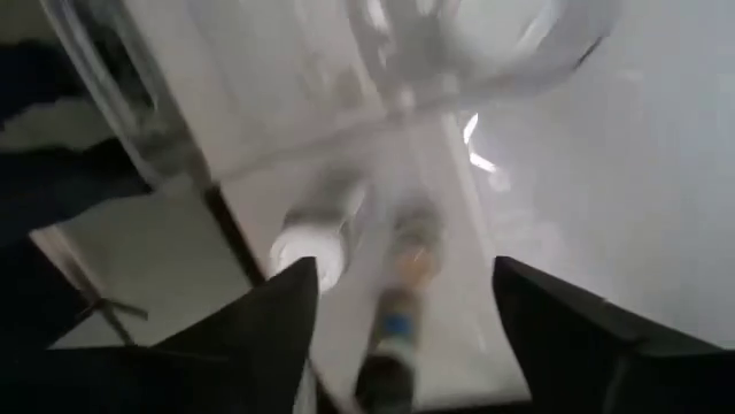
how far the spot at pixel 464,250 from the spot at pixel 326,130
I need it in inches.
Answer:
It's about 6.0 in.
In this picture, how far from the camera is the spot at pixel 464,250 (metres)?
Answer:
It's roughly 0.315 m from the lens.
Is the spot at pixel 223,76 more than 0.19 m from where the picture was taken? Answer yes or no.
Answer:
yes
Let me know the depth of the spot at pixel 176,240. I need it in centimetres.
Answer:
It's about 133.3 cm away.
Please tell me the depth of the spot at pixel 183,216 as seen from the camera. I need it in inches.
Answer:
Depth: 50.6 in.
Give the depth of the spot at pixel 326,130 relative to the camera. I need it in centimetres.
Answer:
I'd estimate 29.6 cm.
